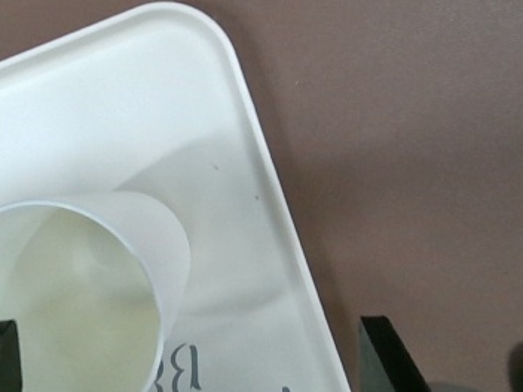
Input: If I'm the end effector, what's the offset to the tray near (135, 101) from my fingertips? Answer in cm. No need to be exact.
Output: 3 cm left, 6 cm up, 10 cm forward
Input: Along the approach axis, how far is the cup near (89, 270) ahead of the jaws? Answer in cm. No need to be exact.
Output: 9 cm
Input: Looking at the image, how far left or right of the fingertips is the cup near (89, 270)? Answer in cm. No need to be exact.
Output: 5 cm left
